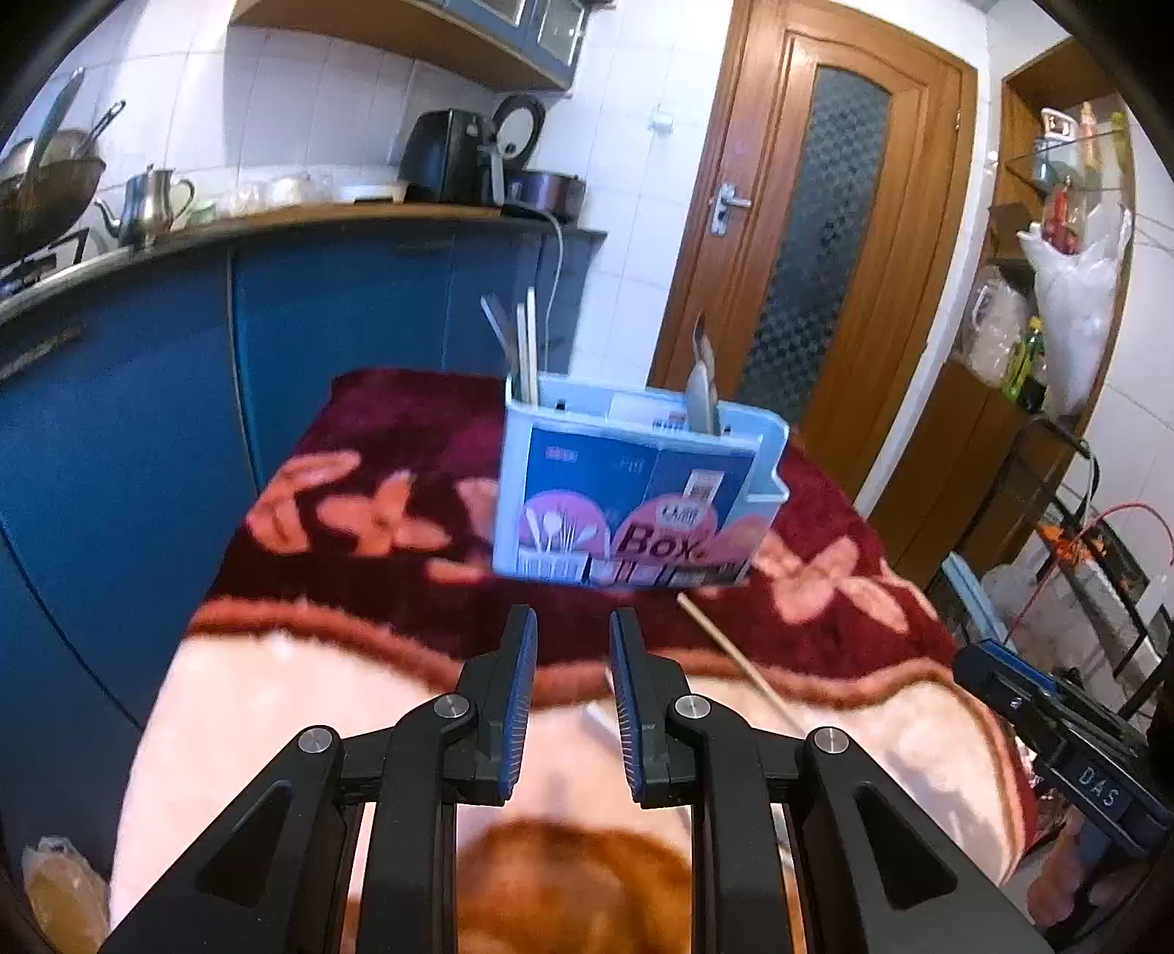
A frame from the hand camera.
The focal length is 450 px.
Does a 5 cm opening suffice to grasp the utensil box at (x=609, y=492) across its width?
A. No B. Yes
A
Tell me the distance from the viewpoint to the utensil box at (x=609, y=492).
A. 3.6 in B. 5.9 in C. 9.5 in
C
